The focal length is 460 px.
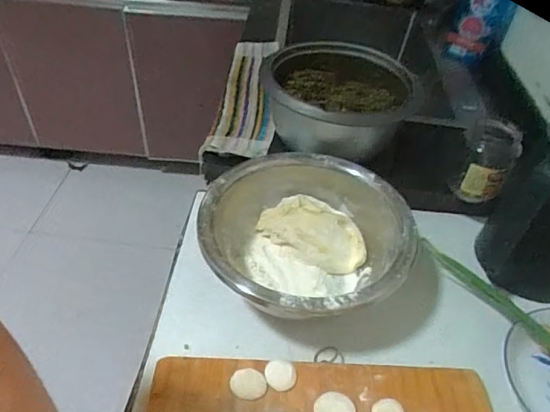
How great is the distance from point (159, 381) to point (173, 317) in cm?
10.1

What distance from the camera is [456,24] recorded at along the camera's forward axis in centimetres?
119.1

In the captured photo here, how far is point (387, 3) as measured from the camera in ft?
4.376

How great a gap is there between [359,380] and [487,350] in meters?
0.177

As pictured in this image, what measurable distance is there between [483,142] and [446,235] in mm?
171

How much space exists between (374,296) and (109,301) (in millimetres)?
1343

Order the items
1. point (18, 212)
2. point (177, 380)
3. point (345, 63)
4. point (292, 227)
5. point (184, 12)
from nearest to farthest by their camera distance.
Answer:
point (177, 380)
point (292, 227)
point (345, 63)
point (184, 12)
point (18, 212)

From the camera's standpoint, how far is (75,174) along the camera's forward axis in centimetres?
188.1

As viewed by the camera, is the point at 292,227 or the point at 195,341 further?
the point at 292,227

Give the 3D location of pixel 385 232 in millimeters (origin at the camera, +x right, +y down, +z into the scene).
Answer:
(153, 36, 644)

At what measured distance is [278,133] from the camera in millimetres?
767

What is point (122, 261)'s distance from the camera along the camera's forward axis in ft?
5.470

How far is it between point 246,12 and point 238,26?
6.6 centimetres

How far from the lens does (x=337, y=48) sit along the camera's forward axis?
817mm

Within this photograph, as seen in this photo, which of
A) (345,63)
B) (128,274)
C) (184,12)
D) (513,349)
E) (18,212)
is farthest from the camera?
(18,212)

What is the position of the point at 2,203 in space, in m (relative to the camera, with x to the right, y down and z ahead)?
(-1.088, -0.011, 1.857)

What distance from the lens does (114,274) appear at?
5.423 feet

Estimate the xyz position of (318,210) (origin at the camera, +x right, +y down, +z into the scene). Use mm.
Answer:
(63, 7, 679)

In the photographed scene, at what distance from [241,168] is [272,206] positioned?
0.084 meters

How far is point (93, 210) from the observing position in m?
1.811

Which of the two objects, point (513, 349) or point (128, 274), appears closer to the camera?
point (513, 349)

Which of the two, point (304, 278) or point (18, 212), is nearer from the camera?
point (304, 278)

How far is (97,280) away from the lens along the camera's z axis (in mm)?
1676
